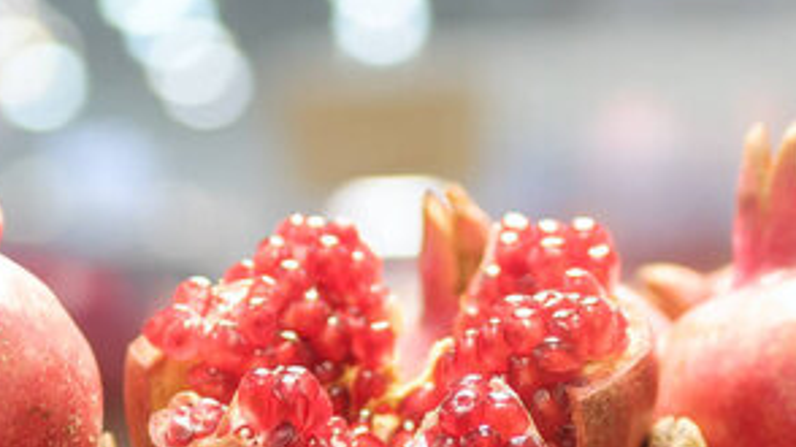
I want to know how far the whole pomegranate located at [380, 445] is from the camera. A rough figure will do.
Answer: 44 centimetres.
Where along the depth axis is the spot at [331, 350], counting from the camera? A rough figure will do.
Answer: 48 centimetres.
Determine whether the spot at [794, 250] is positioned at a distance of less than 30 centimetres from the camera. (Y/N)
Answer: N.
